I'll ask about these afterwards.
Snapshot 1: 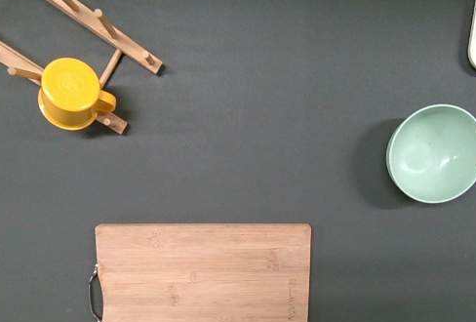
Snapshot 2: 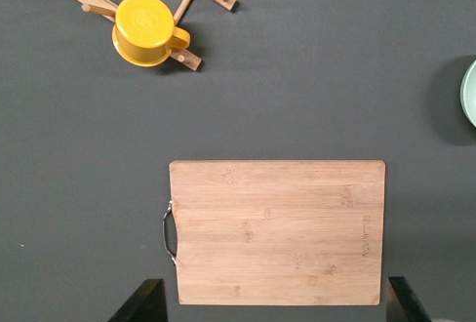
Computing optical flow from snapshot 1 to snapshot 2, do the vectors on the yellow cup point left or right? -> right
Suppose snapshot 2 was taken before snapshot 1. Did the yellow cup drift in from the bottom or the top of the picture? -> the top
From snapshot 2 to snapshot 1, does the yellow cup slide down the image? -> yes
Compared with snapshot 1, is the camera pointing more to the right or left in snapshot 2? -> left
